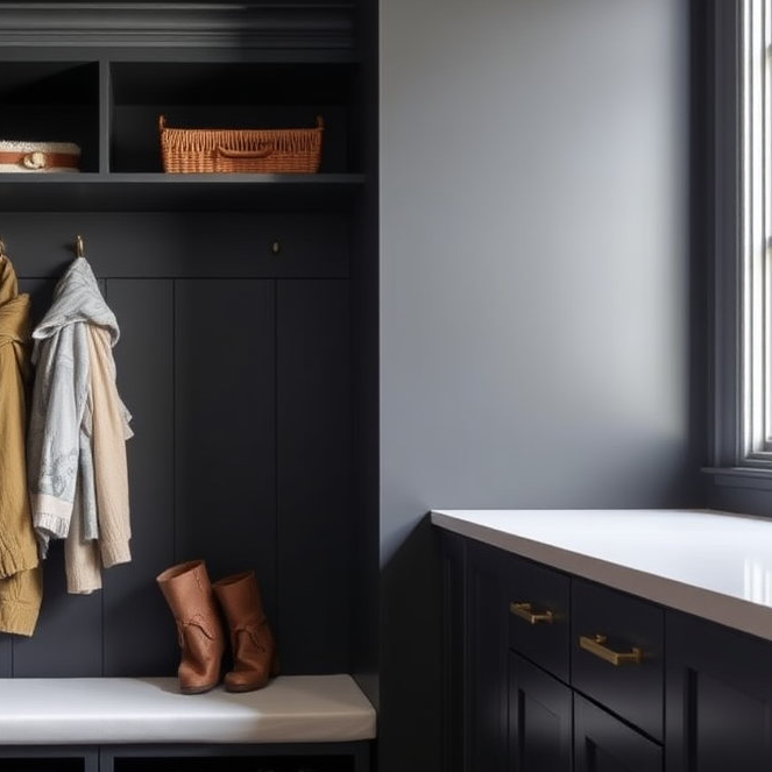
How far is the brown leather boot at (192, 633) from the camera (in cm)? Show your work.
Edge pixels: (180, 564), (207, 692)
Physical span ~ 32.0 cm
Span in the image = sqrt((207 - 180)**2 + (692 - 564)**2) = 131 px
Focal length ~ 1280 px
Depth = focal length * physical span / span in the image = 1280 * 32.0 / 131 = 312.7 cm
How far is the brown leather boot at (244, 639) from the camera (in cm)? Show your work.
Edge pixels: (239, 574), (251, 691)
Physical span ~ 29.5 cm
Span in the image = sqrt((251 - 239)**2 + (691 - 574)**2) = 118 px
Depth = focal length * physical span / span in the image = 1280 * 29.5 / 118 = 320.0 cm
